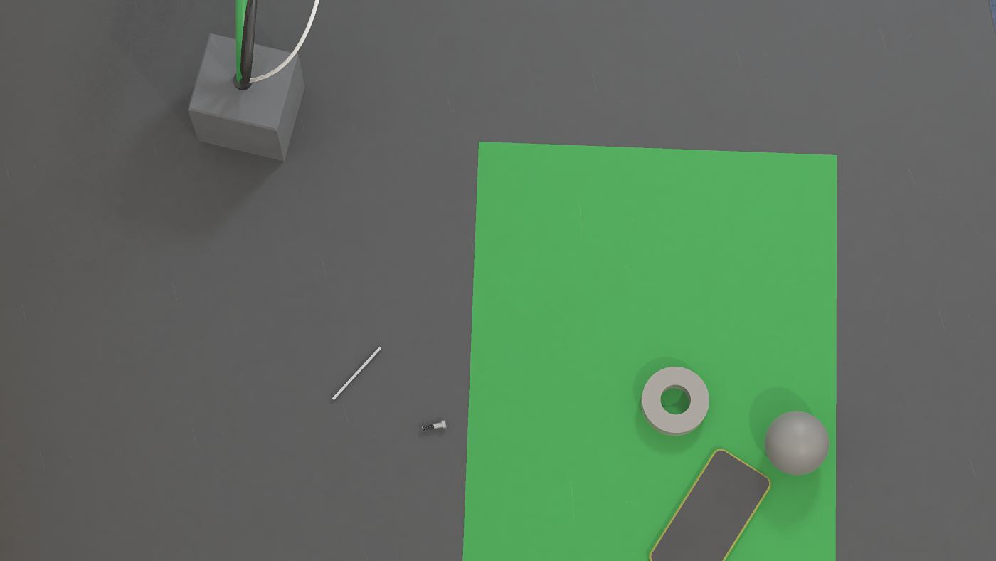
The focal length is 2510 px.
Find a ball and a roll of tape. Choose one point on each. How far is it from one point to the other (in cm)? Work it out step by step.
Ball: pixel (797, 443), depth ≈ 257.5 cm
Roll of tape: pixel (680, 382), depth ≈ 263.6 cm
Offset in the image plane ≈ 13.0 cm
Depth offset = 263.6 - 257.5 = 6.1 cm
Total distance = √(offset in the image plane² + depth offset²) = √(13.0² + 6.1²) = 14.4 cm
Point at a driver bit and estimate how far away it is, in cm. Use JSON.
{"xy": [356, 374], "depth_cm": 264.8}
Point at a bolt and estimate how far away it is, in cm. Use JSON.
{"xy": [435, 426], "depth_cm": 263.3}
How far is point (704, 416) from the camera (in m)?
2.628
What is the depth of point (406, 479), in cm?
262.7
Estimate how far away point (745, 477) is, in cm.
262.4
